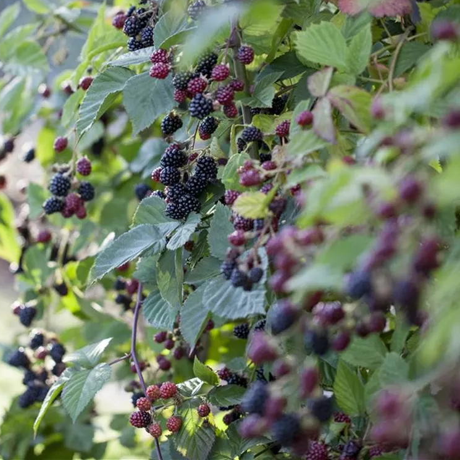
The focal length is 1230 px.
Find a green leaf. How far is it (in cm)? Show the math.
Pixel: (125, 249)
Opposite edges: (89, 273), (157, 229)
Apparent span = sqrt((157 - 89)^2 + (273 - 229)^2) = 81 px
True span ≈ 6.5 cm
Depth = focal length * true span / apparent span = 1230 * 6.5 / 81 = 98.7 cm
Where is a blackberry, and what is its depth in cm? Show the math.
Pixel: (281, 316)
Opposite edges: (275, 334), (287, 300)
Apparent span = sqrt((287 - 275)^2 + (334 - 300)^2) = 36 px
True span ≈ 2.3 cm
Depth = focal length * true span / apparent span = 1230 * 2.3 / 36 = 78.6 cm
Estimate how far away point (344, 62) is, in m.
0.875
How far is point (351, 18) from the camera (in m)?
0.936
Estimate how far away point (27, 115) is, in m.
1.409
